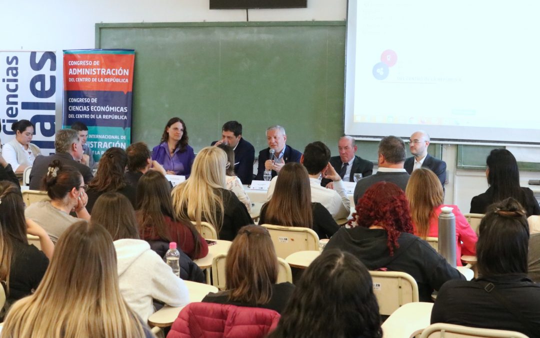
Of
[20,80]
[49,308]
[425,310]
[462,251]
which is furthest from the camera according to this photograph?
[20,80]

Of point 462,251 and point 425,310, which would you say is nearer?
point 425,310

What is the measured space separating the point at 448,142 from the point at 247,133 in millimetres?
2469

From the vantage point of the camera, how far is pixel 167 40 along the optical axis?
784 centimetres

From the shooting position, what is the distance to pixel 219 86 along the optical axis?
7.75 meters

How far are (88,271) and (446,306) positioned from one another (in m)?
1.26

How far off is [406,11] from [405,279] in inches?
196

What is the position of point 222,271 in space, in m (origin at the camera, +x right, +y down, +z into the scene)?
(-0.26, 0.56, 3.30)

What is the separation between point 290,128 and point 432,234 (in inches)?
164

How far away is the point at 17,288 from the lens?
8.75 ft

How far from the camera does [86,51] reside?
26.3 feet

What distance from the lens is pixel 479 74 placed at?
6898mm

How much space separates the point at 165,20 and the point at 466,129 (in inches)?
158

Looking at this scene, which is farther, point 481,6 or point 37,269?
point 481,6

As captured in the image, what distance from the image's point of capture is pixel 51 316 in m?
1.67

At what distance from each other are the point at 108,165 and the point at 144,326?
2773 mm

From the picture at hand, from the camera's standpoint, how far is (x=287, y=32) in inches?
293

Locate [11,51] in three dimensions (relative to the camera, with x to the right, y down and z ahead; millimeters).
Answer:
(-3468, -1578, 8094)

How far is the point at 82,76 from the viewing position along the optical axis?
26.5 feet

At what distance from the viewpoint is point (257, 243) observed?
212cm

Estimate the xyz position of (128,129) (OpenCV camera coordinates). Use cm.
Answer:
(-188, -52, 799)

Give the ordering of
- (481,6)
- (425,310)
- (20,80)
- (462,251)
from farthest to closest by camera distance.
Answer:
(20,80), (481,6), (462,251), (425,310)

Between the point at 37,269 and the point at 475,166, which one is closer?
the point at 37,269
